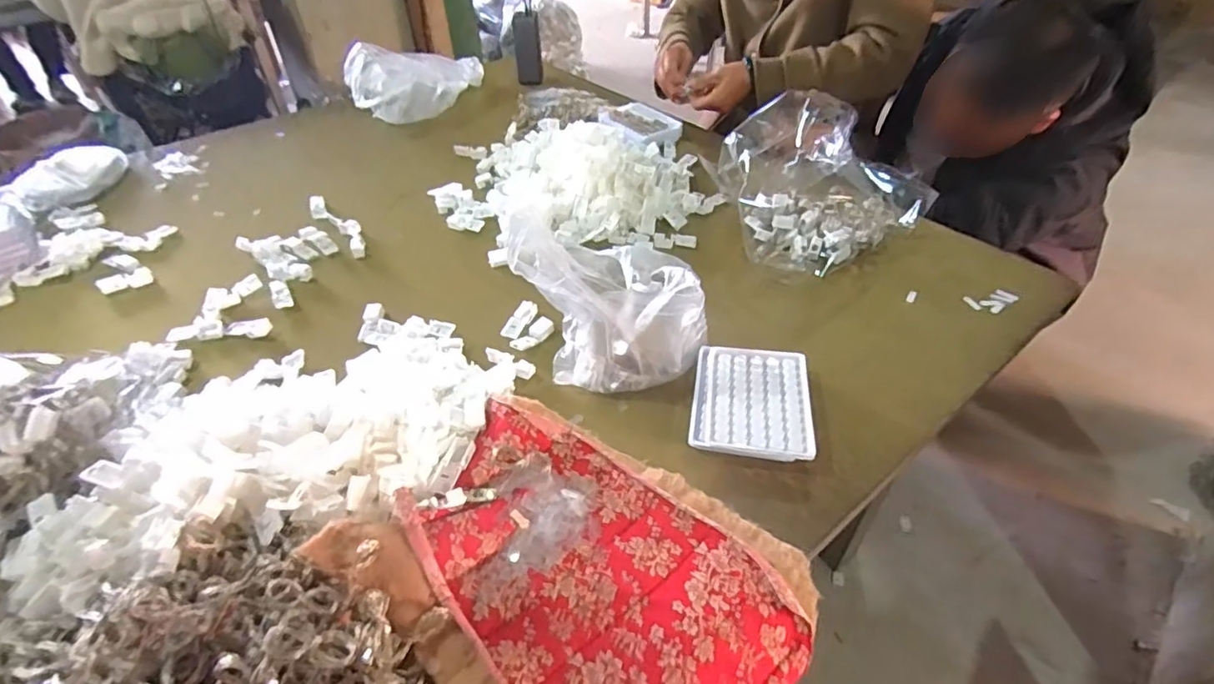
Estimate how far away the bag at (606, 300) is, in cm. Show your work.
Endpoints: (514, 274), (696, 274)
True size ~ 17.9 cm
Apparent size = 696 - 514 = 182 px
Focal length ~ 580 px
Depth = focal length * true size / apparent size = 580 * 17.9 / 182 = 57.0 cm
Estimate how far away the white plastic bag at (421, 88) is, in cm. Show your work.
Endpoints: (343, 65), (481, 84)
True size ~ 26.9 cm
Apparent size = sqrt((481 - 343)**2 + (84 - 65)**2) = 139 px
Depth = focal length * true size / apparent size = 580 * 26.9 / 139 = 112.2 cm
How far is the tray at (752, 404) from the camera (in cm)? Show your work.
Endpoints: (691, 407), (811, 407)
True size ~ 11.6 cm
Apparent size = 811 - 691 = 120 px
Depth = focal length * true size / apparent size = 580 * 11.6 / 120 = 56.1 cm
